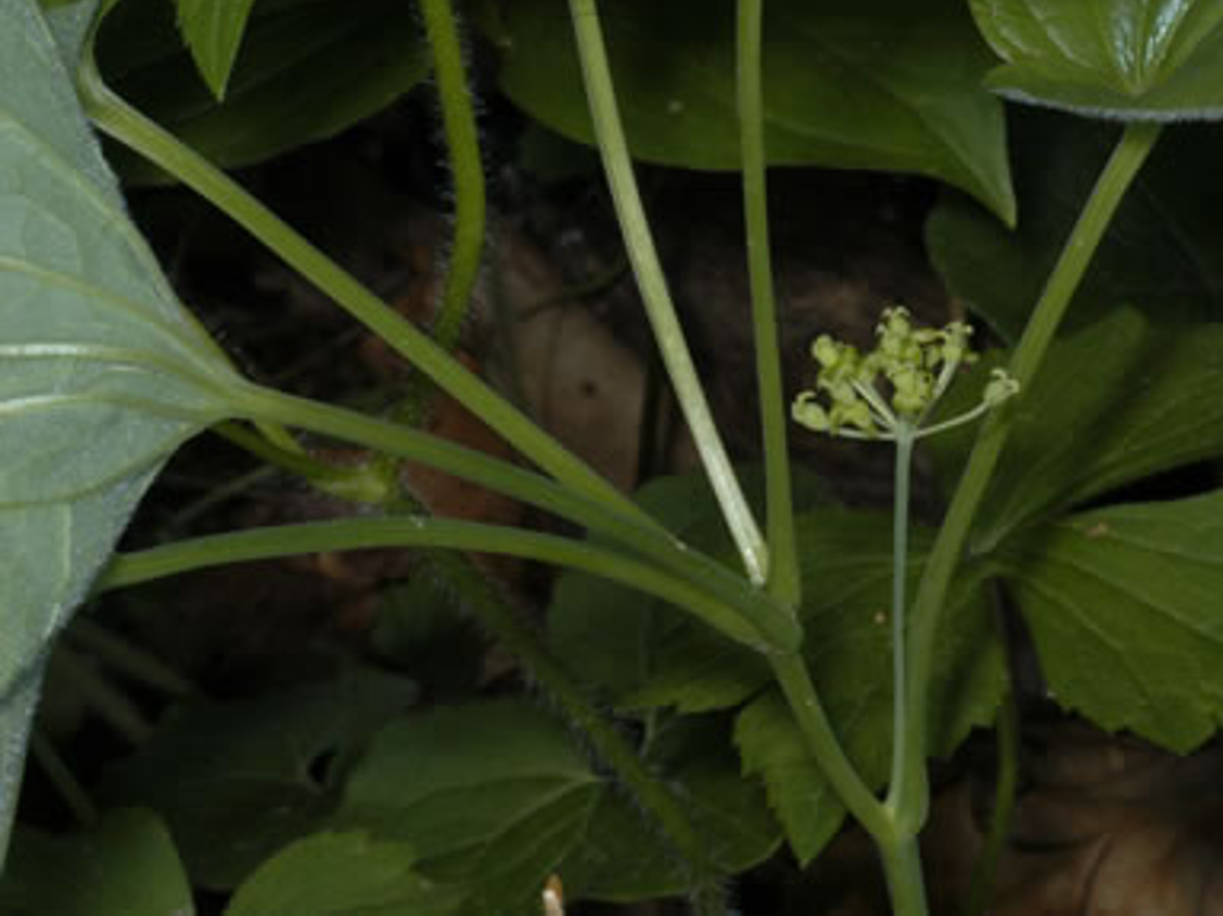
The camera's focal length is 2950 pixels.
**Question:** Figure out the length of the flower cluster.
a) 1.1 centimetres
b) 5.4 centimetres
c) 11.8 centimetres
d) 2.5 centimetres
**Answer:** d) 2.5 centimetres

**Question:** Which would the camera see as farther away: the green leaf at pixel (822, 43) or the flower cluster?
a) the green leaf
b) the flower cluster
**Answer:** a) the green leaf

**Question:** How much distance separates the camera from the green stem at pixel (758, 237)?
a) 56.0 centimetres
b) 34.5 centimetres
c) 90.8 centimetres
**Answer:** b) 34.5 centimetres

